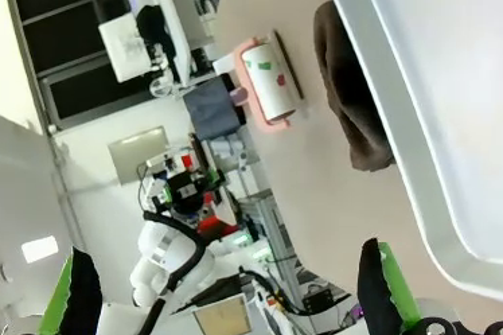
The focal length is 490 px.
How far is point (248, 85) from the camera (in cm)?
71.4
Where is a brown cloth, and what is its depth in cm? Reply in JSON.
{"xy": [350, 98], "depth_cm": 43.2}
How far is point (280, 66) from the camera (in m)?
0.681
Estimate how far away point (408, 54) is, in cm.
37.2
